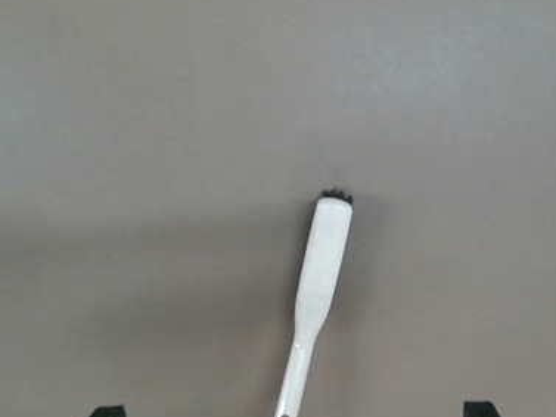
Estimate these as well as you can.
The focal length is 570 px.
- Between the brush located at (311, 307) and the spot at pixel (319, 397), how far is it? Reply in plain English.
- Around 135mm, point to point.
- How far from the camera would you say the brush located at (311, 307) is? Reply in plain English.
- The brush located at (311, 307) sits about 620mm away.
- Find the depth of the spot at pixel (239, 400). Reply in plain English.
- Close to 695mm.
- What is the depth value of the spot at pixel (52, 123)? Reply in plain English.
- 667mm, roughly.
